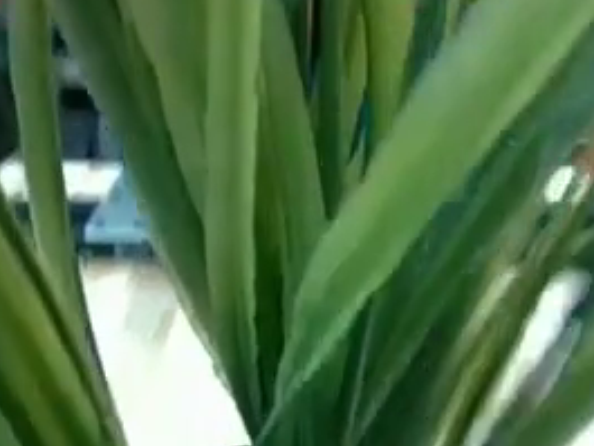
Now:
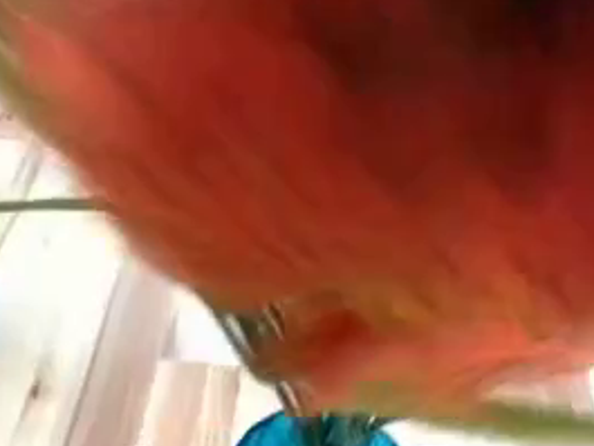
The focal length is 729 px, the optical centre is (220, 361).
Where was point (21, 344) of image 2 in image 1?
out of view
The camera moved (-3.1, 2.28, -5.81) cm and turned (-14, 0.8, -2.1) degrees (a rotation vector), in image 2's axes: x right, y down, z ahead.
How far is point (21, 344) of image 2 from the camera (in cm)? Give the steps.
Match in image 1: out of view, so can't triangulate
Depth by eye: about 39.0 cm
